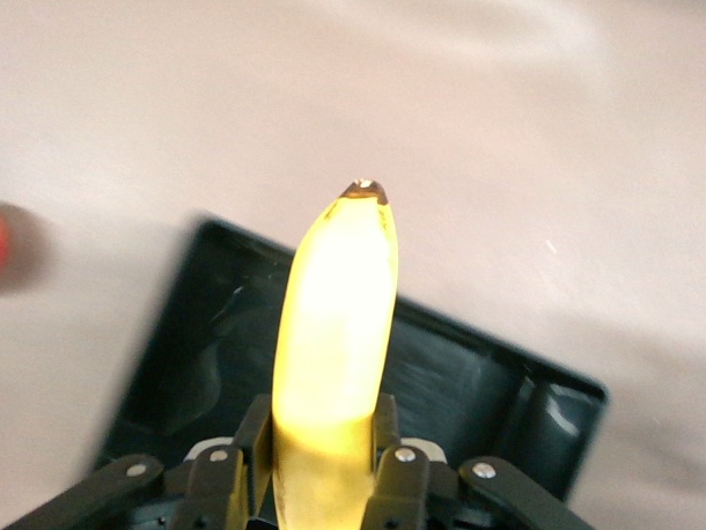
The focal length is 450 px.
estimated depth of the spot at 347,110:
407 millimeters
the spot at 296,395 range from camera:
133 millimeters
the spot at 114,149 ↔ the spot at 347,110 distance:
209 millimeters
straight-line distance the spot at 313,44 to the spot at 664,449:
506 millimeters
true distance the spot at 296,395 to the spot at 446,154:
331 millimeters
